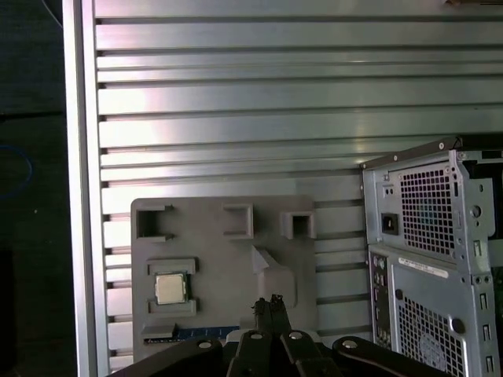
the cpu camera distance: 35.0 cm
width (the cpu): 3.4 cm
